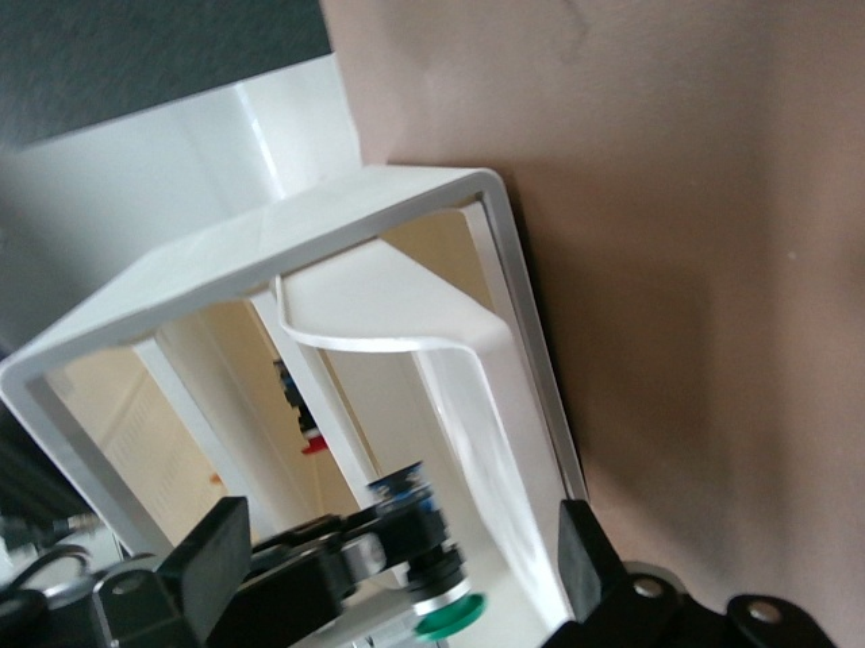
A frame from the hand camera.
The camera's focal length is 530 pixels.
[INFO] the held button at <446, 614> from gripper fingertips: 5 inches
